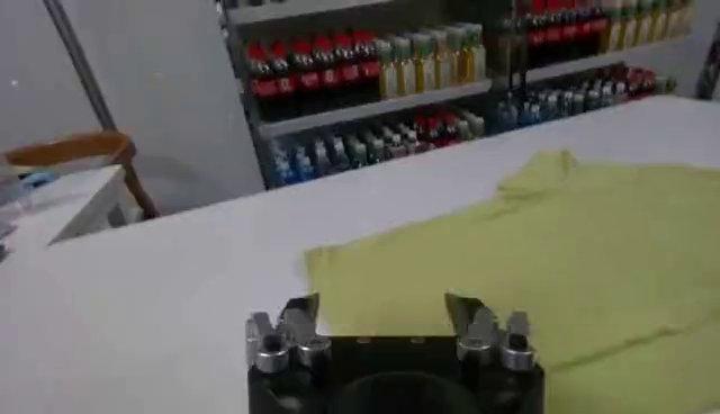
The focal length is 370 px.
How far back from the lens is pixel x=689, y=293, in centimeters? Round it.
31
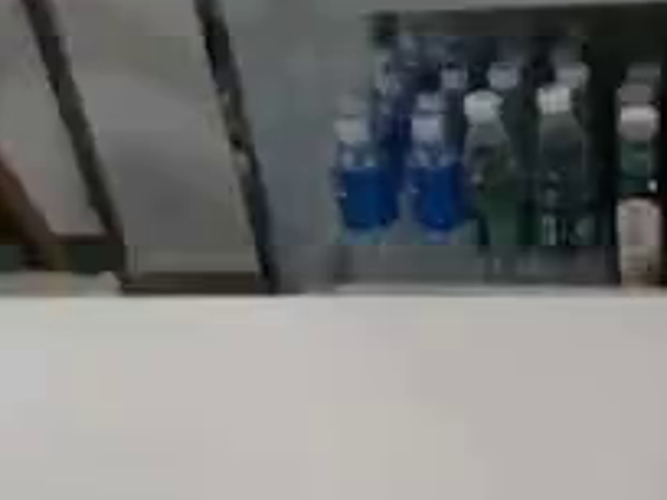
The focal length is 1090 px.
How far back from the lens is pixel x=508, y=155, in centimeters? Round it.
109
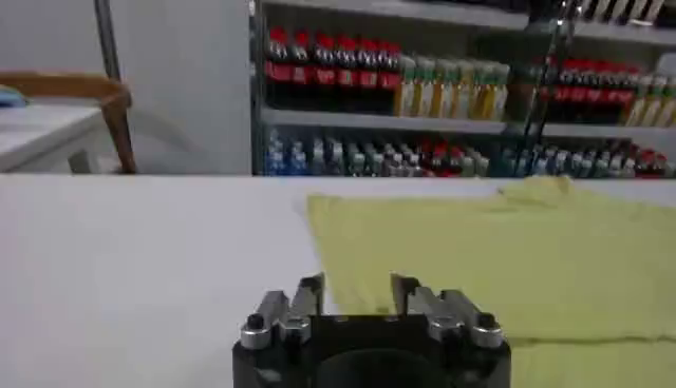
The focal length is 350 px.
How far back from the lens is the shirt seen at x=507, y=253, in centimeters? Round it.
34
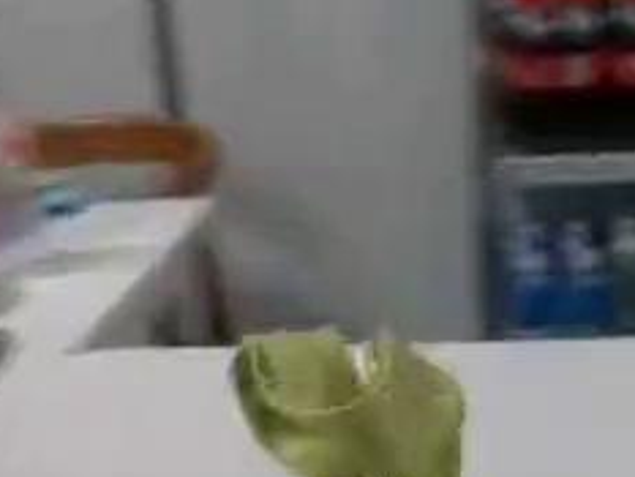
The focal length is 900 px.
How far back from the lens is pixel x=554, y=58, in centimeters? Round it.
126
